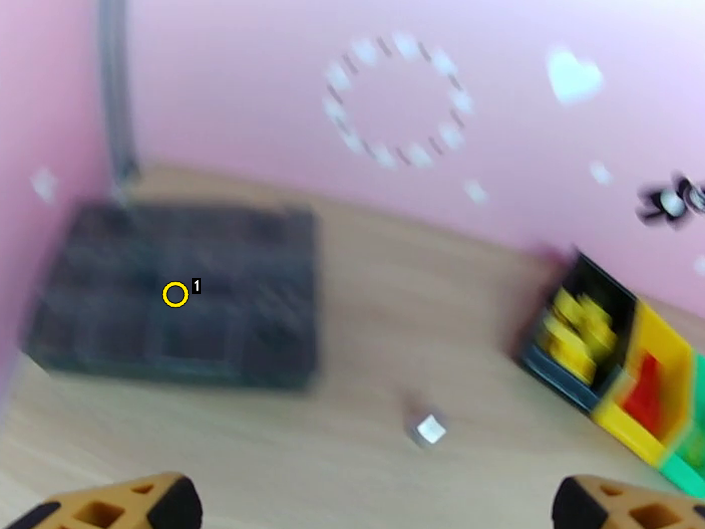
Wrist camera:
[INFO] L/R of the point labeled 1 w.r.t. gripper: left
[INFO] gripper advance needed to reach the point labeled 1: 25.6 cm
